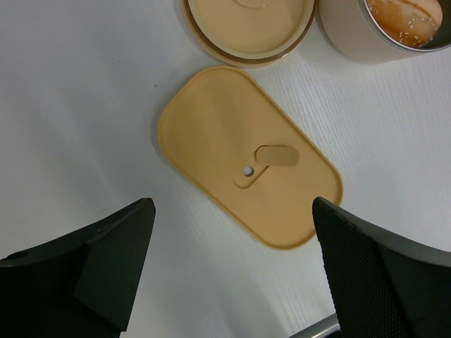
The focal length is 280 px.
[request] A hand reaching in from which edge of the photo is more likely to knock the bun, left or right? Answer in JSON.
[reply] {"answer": "right"}
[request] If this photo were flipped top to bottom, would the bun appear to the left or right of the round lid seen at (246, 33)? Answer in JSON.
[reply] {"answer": "right"}
